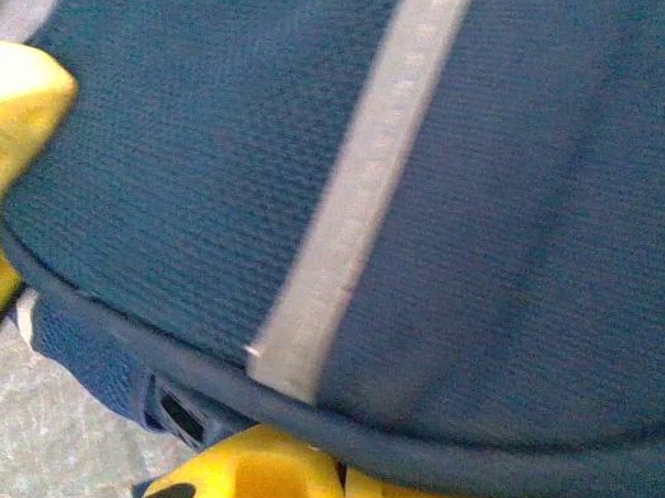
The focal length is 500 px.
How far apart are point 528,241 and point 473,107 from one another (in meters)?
0.02

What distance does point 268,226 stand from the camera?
0.08 meters

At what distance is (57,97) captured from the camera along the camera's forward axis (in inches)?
4.22

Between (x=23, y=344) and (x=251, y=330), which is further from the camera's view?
(x=23, y=344)

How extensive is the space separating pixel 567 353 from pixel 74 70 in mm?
114

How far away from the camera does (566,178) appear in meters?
0.07

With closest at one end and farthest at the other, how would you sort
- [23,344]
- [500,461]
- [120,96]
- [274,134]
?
[500,461] → [274,134] → [120,96] → [23,344]

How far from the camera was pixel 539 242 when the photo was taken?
0.226ft

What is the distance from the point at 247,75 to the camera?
8.7 centimetres

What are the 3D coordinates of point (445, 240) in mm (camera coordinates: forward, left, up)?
(69, -16, 1)

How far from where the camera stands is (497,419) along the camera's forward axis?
2.45 inches

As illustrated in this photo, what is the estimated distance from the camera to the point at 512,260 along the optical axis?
0.07 metres

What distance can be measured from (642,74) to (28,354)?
0.37 metres

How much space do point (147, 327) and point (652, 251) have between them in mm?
76

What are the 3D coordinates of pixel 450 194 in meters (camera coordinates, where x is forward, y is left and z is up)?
(0.070, -0.017, 0.008)

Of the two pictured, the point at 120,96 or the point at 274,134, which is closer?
the point at 274,134

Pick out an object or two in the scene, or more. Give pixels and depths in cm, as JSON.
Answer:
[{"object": "backpack", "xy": [548, 196], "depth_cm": 6.9}]

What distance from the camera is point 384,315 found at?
0.07 meters
